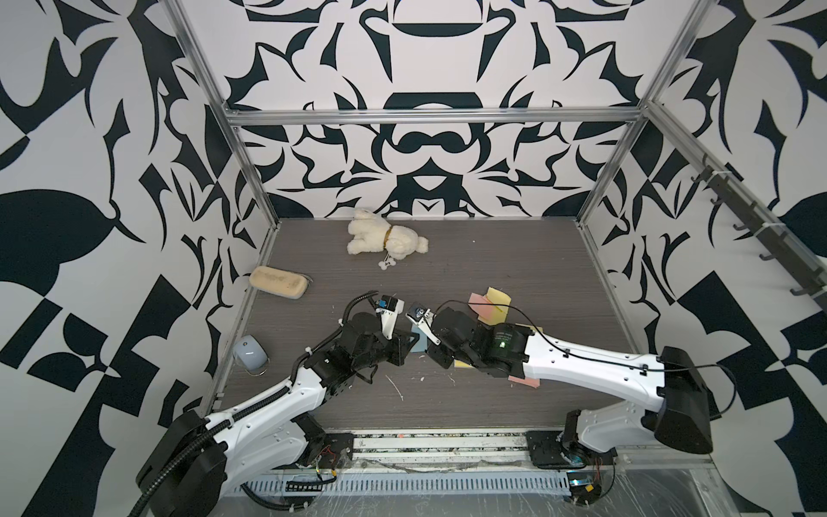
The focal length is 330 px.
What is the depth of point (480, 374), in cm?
86.7
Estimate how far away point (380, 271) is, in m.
1.074
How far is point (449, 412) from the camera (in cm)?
80.9
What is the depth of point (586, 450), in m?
0.638
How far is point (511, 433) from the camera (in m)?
0.785
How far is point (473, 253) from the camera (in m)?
1.145
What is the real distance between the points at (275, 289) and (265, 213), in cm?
33.9
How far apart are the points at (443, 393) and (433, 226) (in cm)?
60.1
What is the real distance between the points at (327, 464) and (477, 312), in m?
0.539
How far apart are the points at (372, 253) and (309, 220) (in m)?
0.323
